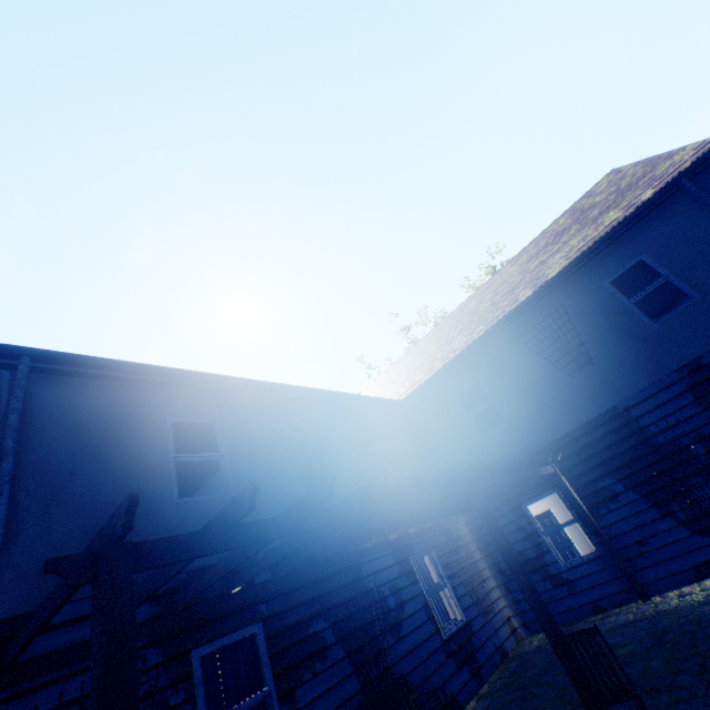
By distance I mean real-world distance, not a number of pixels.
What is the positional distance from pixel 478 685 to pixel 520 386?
6.75m

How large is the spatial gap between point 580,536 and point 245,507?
1887 centimetres

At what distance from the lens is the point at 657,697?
430 centimetres

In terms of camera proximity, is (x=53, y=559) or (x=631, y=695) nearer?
(x=53, y=559)

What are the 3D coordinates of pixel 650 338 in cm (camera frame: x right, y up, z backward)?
(684, 37, -822)

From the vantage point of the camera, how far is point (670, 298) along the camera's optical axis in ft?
51.5

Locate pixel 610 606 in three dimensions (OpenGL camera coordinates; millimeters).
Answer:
(5675, -5577, -7879)

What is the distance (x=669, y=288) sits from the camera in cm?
1556

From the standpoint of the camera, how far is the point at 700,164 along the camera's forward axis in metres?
7.88

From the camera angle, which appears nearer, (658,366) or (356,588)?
(356,588)

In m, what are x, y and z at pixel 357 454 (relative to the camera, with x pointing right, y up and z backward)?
(0.07, -2.61, -9.32)

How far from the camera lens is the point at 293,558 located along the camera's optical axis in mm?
5559

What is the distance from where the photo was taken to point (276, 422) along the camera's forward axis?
811cm

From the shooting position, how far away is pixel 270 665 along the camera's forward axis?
498 cm

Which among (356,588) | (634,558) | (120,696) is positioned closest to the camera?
(120,696)

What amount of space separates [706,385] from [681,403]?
0.56 meters

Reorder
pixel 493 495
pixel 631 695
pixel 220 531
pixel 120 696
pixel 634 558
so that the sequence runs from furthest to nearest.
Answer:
1. pixel 493 495
2. pixel 634 558
3. pixel 631 695
4. pixel 220 531
5. pixel 120 696

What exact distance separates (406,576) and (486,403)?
205 inches

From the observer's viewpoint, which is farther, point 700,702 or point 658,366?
point 658,366

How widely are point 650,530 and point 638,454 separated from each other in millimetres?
1594

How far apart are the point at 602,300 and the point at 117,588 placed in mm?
10692

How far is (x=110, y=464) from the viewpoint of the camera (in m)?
5.30

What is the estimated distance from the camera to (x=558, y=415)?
9.20 meters
